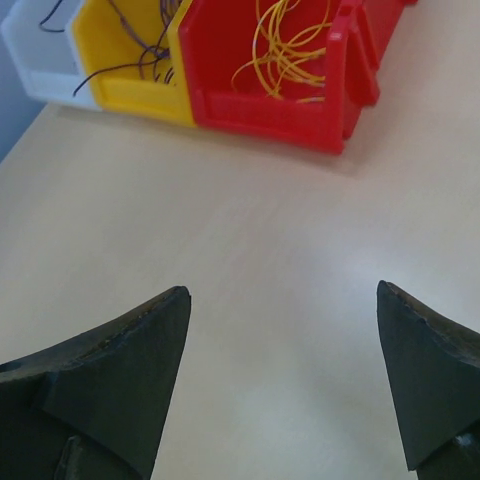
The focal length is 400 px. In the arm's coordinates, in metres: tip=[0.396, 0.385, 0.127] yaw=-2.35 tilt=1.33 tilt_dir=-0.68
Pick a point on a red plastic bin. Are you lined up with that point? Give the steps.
Red plastic bin: at (217, 29)
Going straight down, the gripper lands at: (350, 340)
Error right in the image: about -0.067 m
Error up in the image: about 0.217 m
Image right, in the arm's axes = (cos(yaw), sin(yaw)) = (cos(-2.35), sin(-2.35)) = (-0.703, -0.711)
Image up, in the arm's axes = (-sin(yaw), cos(yaw)) = (0.711, -0.703)
Move = error right * image right + error up * image up = -0.067 * (-0.703, -0.711) + 0.217 * (0.711, -0.703) = (0.201, -0.105) m
New position = tip + move = (0.396, 0.385) + (0.201, -0.105) = (0.597, 0.280) m
Length of the move = sqrt(0.201^2 + (-0.105)^2) = 0.227 m
Lined up (within 0.02 m)? 0.227 >= 0.02, so no
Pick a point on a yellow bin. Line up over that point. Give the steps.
Yellow bin: at (106, 45)
Going straight down, the gripper lands at: (350, 340)
Error right in the image: about -0.195 m
Error up in the image: about 0.270 m
Image right, in the arm's axes = (cos(yaw), sin(yaw)) = (cos(-2.35), sin(-2.35)) = (-0.703, -0.711)
Image up, in the arm's axes = (-sin(yaw), cos(yaw)) = (0.711, -0.703)
Move = error right * image right + error up * image up = -0.195 * (-0.703, -0.711) + 0.270 * (0.711, -0.703) = (0.329, -0.051) m
New position = tip + move = (0.396, 0.385) + (0.329, -0.051) = (0.725, 0.334) m
Length of the move = sqrt(0.329^2 + (-0.051)^2) = 0.333 m
Lined up to begin with (within 0.02 m)? 0.333 >= 0.02, so no
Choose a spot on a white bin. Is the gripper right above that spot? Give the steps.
White bin: at (46, 59)
Going straight down, the gripper lands at: (350, 340)
Error right in the image: about -0.305 m
Error up in the image: about 0.316 m
Image right, in the arm's axes = (cos(yaw), sin(yaw)) = (cos(-2.35), sin(-2.35)) = (-0.703, -0.711)
Image up, in the arm's axes = (-sin(yaw), cos(yaw)) = (0.711, -0.703)
Move = error right * image right + error up * image up = -0.305 * (-0.703, -0.711) + 0.316 * (0.711, -0.703) = (0.439, -0.005) m
New position = tip + move = (0.396, 0.385) + (0.439, -0.005) = (0.835, 0.380) m
Length of the move = sqrt(0.439^2 + (-0.005)^2) = 0.439 m
Lined up (within 0.02 m)? 0.439 >= 0.02, so no
